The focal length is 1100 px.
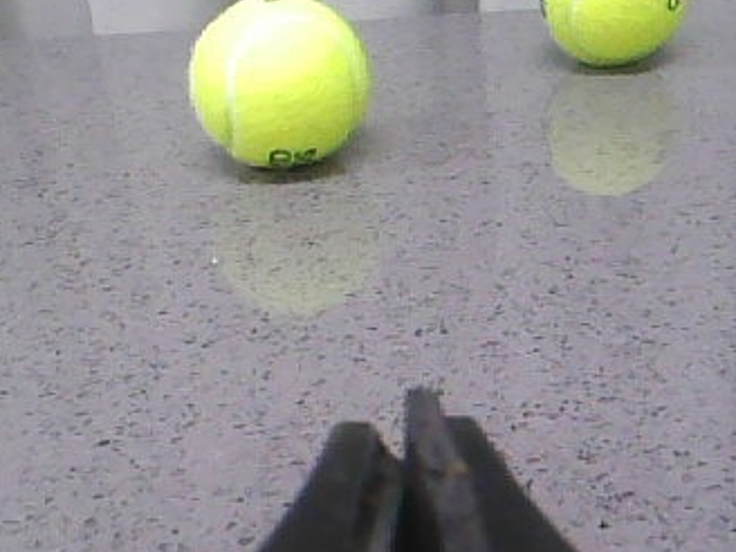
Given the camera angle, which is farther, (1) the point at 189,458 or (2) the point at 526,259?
(2) the point at 526,259

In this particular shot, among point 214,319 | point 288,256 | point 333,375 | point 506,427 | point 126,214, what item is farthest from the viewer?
point 126,214

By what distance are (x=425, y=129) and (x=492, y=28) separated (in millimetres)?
164

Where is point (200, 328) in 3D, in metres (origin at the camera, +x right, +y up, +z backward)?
(-0.048, -0.015, -0.320)

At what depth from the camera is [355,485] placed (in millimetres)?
104

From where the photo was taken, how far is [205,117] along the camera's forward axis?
0.41m

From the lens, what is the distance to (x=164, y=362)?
305 millimetres

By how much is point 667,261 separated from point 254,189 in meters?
0.16

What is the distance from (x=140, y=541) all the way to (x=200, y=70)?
213mm

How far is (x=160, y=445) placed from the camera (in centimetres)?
27.0

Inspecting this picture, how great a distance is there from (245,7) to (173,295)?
0.401ft

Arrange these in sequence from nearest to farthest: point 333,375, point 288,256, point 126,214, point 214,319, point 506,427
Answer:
point 506,427
point 333,375
point 214,319
point 288,256
point 126,214

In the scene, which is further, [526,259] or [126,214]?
[126,214]

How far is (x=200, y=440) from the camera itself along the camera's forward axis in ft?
0.88

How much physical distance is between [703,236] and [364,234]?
11.0 cm

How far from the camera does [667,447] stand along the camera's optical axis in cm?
25.0

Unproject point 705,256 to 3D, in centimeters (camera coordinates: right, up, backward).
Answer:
(10.3, 0.6, -33.3)

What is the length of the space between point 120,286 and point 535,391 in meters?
0.14

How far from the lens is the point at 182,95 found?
1.748ft

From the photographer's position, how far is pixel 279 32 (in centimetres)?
39.5

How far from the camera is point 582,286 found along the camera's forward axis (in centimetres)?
32.3

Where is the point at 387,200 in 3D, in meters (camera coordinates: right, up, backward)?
(0.007, 0.027, -0.394)

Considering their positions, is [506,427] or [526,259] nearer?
[506,427]
